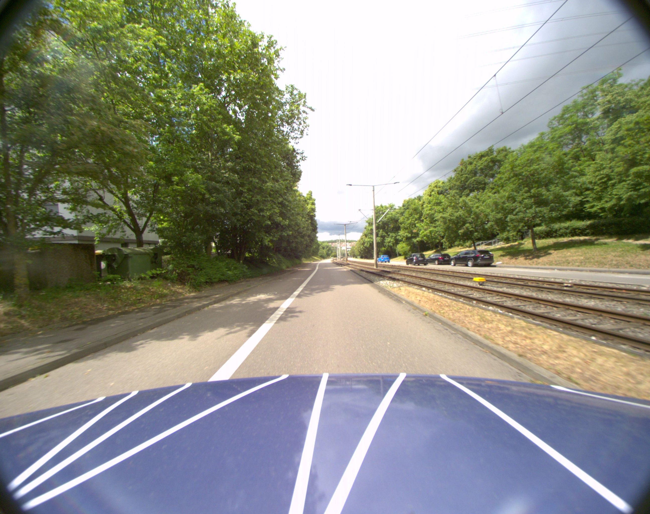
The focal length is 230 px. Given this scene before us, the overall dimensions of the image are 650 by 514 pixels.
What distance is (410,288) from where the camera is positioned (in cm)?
1079

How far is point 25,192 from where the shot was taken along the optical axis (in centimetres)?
537

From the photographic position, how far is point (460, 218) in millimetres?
28869

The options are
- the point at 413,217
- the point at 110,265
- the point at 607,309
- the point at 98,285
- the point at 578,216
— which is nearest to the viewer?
the point at 607,309

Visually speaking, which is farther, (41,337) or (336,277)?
(336,277)

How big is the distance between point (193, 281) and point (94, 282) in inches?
139

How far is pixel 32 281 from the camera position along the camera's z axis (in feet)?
20.1

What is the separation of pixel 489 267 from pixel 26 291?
27694 millimetres

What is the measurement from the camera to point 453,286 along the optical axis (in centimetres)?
1064

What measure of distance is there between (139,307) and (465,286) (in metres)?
13.3

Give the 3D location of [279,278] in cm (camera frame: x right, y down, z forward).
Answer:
(-390, 155, 1889)

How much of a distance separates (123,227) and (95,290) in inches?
227

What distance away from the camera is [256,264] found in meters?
22.6

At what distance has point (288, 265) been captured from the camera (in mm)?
34035

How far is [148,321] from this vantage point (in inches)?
240

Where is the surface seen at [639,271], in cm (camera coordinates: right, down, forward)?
(1681, 66, 1227)

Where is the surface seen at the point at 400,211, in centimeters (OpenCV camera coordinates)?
(1872, -1203, 5782)

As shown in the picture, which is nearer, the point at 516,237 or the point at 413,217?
the point at 516,237

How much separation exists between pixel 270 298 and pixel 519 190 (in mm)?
23833

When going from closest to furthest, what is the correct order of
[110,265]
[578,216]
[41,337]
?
[41,337]
[110,265]
[578,216]

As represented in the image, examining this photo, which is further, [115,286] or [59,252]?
[115,286]

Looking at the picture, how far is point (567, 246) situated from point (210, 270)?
104 ft

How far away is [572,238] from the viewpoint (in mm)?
23713
